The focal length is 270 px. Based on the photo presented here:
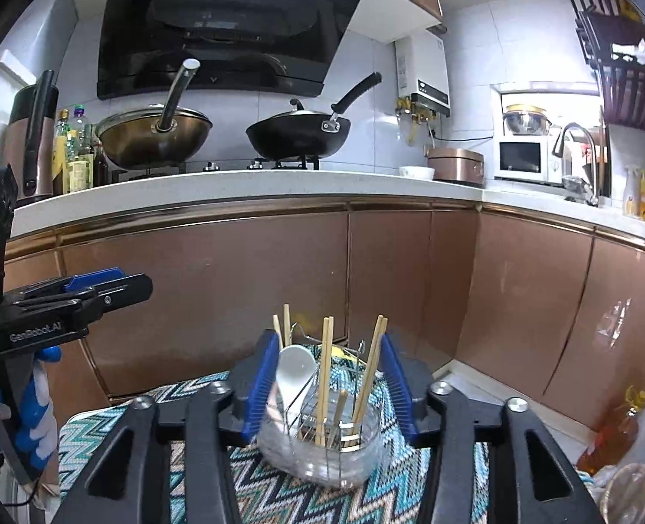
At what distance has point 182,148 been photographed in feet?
1.82

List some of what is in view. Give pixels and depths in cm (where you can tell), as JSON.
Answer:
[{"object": "zigzag-patterned table", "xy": [279, 506]}, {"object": "white spoon", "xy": [293, 373], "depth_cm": 25.7}, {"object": "wire utensil holder", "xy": [324, 449]}]

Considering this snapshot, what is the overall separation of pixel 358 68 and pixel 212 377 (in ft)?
4.66

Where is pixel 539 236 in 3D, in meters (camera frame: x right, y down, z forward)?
(0.706, -0.088, 0.657)

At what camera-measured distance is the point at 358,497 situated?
21.0 centimetres

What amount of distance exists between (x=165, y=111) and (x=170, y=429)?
1.834 feet

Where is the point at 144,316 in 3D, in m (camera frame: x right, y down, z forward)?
(-0.307, 0.090, 0.380)

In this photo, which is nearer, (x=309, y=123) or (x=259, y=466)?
(x=259, y=466)

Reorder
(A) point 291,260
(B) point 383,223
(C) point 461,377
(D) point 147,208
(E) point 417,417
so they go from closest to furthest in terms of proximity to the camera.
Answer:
(E) point 417,417 → (D) point 147,208 → (A) point 291,260 → (B) point 383,223 → (C) point 461,377

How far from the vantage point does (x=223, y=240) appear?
43.0 centimetres

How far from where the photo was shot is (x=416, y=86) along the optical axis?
1108 millimetres

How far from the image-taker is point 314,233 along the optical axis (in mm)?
520

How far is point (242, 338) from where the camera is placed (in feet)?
1.61

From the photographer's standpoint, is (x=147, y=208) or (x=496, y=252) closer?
(x=147, y=208)

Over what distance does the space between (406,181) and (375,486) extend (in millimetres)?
614

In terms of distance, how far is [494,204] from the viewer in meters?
0.80

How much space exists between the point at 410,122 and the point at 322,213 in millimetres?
1173

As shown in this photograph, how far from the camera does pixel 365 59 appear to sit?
1.10 meters
